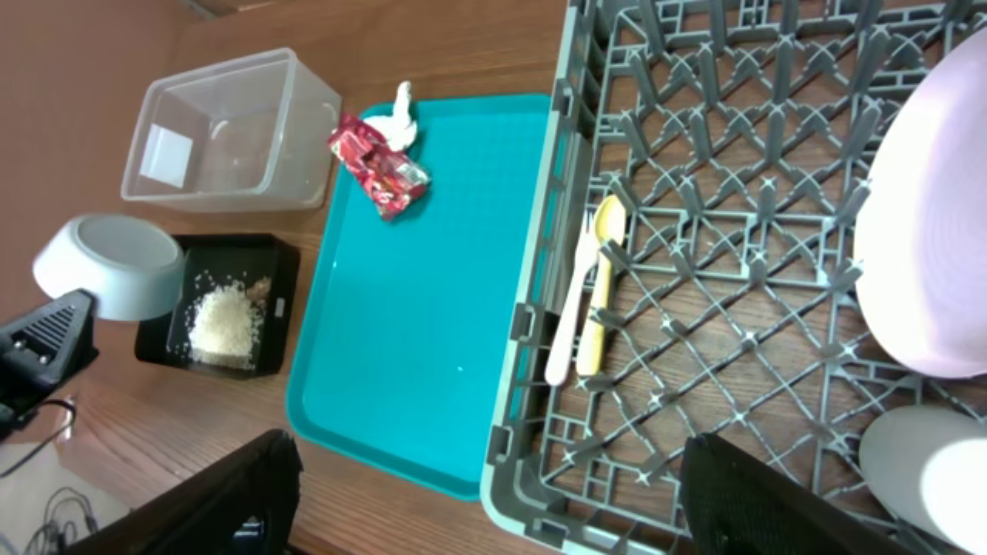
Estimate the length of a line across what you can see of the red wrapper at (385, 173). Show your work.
Actual size ≈ 12.5 cm
Opposite edges: (341, 120), (410, 203)
Size in pixels = √((410 − 341)² + (203 − 120)²) = 108 px
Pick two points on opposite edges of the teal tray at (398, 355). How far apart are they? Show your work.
Actual size ≈ 41.6 cm
Opposite edges: (378, 467), (446, 101)
Size in pixels = √((446 − 378)² + (467 − 101)²) = 372 px
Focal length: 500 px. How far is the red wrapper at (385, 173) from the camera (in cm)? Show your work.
Distance from the camera = focal length × actual size / size in pixels = 500 × 12.5 / 108 = 57.9 cm
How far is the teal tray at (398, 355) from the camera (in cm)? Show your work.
Distance from the camera = focal length × actual size / size in pixels = 500 × 41.6 / 372 = 55.9 cm
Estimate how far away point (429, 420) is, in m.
0.52
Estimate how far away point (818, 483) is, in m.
0.35
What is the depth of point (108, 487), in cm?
75.2
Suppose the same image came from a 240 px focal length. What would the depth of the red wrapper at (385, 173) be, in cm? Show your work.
Distance from the camera = focal length × actual size / size in pixels = 240 × 12.5 / 108 = 27.8 cm
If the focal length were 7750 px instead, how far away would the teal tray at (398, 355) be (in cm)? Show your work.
Distance from the camera = focal length × actual size / size in pixels = 7750 × 41.6 / 372 = 866.7 cm
